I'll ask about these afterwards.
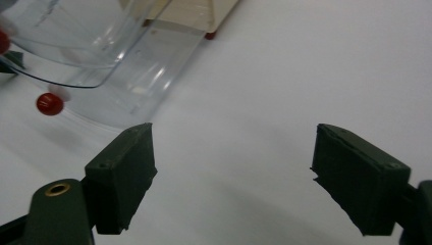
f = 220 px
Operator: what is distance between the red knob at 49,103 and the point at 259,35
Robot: 8.4 inches
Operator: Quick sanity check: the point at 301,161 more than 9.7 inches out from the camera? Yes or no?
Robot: no
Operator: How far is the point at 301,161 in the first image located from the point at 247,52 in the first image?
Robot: 5.2 inches
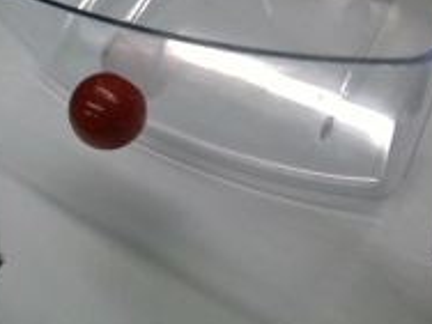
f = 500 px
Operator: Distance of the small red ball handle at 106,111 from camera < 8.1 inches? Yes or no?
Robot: yes
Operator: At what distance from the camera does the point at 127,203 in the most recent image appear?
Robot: 5.5 inches
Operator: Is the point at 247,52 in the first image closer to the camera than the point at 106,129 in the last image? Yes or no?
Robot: no
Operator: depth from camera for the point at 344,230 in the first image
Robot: 5.1 inches
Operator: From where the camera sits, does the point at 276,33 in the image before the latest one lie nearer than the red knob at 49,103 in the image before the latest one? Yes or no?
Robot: no
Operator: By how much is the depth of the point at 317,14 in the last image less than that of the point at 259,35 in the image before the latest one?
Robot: 3.5 inches
